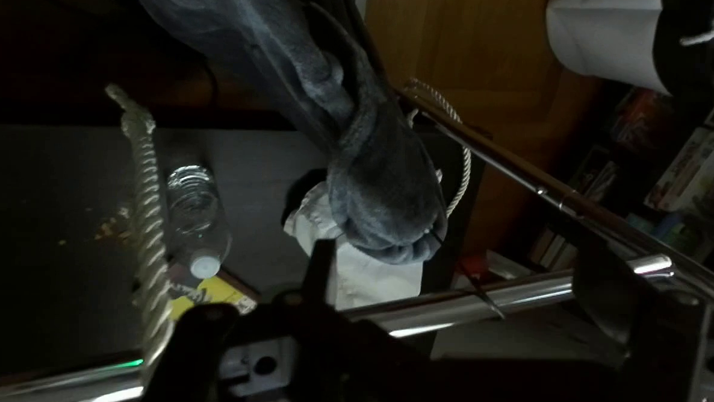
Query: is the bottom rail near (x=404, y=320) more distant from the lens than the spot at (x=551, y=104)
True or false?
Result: false
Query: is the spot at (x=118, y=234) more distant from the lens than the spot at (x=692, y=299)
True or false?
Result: true
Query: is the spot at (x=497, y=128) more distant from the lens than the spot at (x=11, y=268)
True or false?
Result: true
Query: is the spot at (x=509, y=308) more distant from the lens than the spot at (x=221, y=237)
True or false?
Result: false
